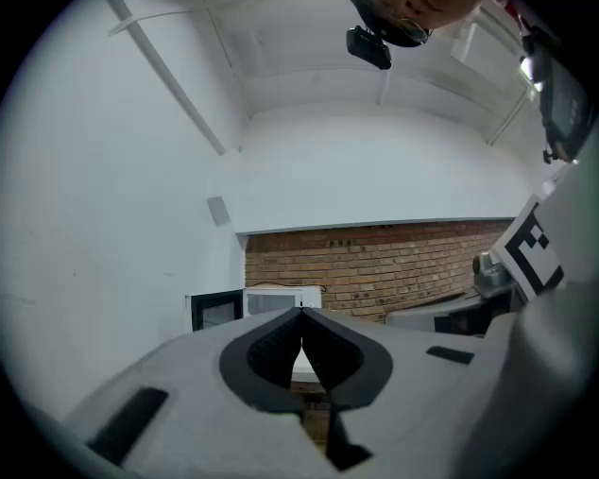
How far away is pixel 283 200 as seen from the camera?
3.501ft

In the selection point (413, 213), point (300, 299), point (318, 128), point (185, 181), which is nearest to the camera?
point (300, 299)

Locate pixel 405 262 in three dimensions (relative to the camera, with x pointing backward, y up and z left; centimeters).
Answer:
(-97.3, -18.3, -84.3)

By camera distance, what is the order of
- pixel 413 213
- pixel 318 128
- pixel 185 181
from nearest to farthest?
pixel 185 181
pixel 413 213
pixel 318 128

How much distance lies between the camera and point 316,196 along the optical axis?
1037 millimetres

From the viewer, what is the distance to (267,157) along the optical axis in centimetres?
120.3

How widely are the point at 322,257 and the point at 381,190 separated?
69.4 cm

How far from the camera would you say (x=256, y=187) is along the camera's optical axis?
113.4 cm

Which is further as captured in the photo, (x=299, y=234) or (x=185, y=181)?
(x=299, y=234)

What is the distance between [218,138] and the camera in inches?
38.41

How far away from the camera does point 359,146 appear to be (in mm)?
1092

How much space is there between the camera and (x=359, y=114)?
1.22m

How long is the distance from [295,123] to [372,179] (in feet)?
3.44

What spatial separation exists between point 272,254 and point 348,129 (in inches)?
55.25

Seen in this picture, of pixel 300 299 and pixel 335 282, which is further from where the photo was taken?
pixel 335 282

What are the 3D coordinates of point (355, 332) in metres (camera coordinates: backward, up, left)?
(-0.068, -0.052, -0.031)

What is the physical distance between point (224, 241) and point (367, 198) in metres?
1.12

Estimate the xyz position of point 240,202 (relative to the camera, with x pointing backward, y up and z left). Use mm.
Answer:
(-1124, 309, 495)

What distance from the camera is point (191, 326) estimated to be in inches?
15.00

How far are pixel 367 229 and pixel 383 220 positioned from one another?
16.9 cm

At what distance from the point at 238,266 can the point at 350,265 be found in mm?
872

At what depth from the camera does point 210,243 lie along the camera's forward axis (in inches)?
38.32
